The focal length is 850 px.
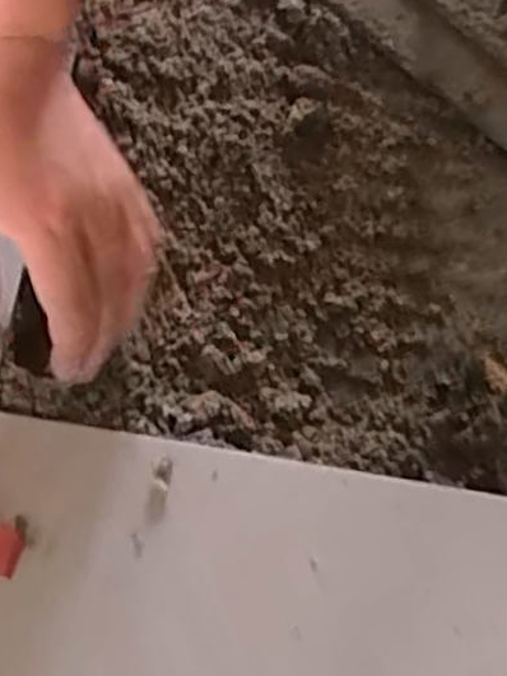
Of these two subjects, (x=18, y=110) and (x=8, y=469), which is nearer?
(x=18, y=110)

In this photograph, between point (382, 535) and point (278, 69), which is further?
point (278, 69)

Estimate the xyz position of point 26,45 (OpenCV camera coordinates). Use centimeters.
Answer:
(-9.6, -12.4, 34.7)

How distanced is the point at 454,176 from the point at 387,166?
0.139ft

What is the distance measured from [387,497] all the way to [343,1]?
34.1 centimetres

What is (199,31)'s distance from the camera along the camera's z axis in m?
0.520

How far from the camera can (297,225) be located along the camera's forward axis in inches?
20.63

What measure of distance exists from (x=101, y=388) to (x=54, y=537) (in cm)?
7.4

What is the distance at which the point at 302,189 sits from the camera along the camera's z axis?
53.4 cm

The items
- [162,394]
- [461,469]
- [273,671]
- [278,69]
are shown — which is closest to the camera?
[273,671]

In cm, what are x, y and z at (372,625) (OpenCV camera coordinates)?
(5.2, 12.7, 39.5)

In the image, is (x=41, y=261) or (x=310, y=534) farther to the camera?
(x=310, y=534)

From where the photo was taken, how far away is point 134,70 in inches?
19.13

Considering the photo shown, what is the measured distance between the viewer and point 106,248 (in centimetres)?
36.8

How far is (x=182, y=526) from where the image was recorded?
40.1 cm

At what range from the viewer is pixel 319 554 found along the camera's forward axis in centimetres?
40.2

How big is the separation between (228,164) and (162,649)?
0.264m

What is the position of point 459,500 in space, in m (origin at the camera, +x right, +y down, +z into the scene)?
(0.095, 0.075, 0.415)

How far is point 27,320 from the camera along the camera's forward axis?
43.4 centimetres

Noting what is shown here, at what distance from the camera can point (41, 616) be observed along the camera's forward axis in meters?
0.383

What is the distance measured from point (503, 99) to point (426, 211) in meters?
0.099

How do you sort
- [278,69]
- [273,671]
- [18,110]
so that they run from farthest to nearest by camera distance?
1. [278,69]
2. [273,671]
3. [18,110]

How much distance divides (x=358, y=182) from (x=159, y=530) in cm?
26.7
